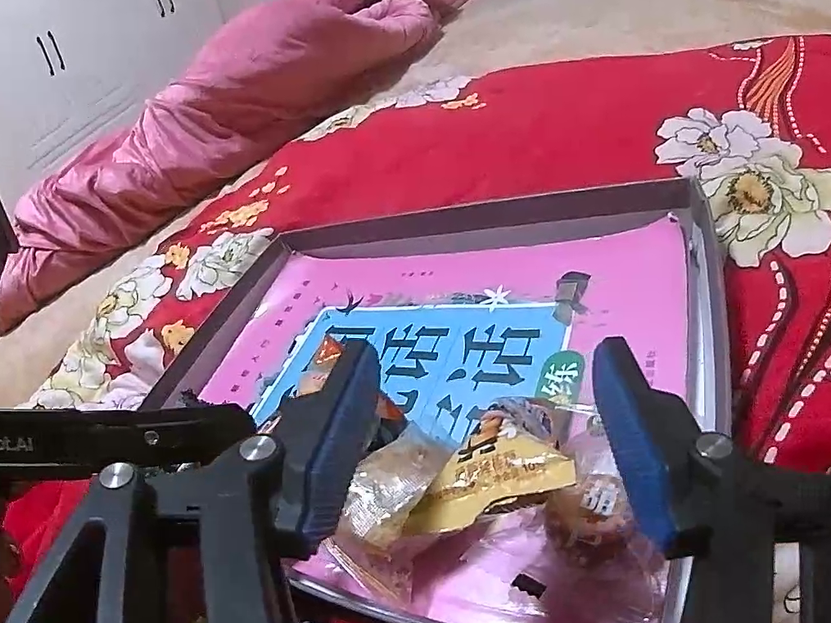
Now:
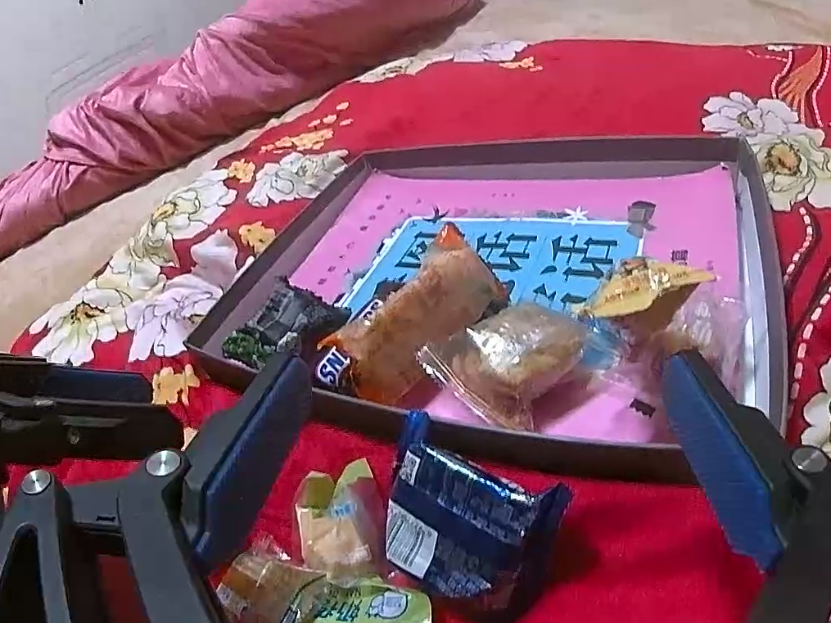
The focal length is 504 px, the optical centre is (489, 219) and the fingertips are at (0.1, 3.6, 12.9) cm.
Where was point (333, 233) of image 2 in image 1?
[249, 330]
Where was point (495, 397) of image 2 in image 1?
[368, 558]
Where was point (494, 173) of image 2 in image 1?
[412, 248]
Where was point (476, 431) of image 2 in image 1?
[336, 605]
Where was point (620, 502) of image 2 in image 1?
out of view
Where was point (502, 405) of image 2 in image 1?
[376, 566]
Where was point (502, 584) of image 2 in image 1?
out of view
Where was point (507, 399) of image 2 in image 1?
[380, 560]
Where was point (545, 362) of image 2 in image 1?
[420, 518]
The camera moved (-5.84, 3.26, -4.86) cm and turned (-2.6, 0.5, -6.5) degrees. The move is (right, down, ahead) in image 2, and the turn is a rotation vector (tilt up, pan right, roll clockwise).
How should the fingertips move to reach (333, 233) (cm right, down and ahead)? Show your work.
Same point in image 1: (249, 330)
Lens distortion: too large to triangulate
Depth by eye ~ 36.6 cm
Right of the camera ~ -11.7 cm
Down from the camera ~ 1.1 cm
From the fingertips = (right, down, depth) - fingertips = (-11.7, 1.1, 36.6) - (0.1, 3.6, 12.9) = (-11.8, -2.5, 23.7) cm
If I closed now, would that point be between the fingertips? no
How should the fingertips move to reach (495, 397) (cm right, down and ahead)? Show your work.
Same point in image 1: (368, 558)
Lens distortion: too large to triangulate
Depth by eye ~ 19.5 cm
Right of the camera ~ 0.2 cm
Down from the camera ~ 7.2 cm
From the fingertips = (right, down, depth) - fingertips = (0.2, 7.2, 19.5) - (0.1, 3.6, 12.9) = (0.1, 3.6, 6.6) cm
If I closed now, would that point be between the fingertips? no
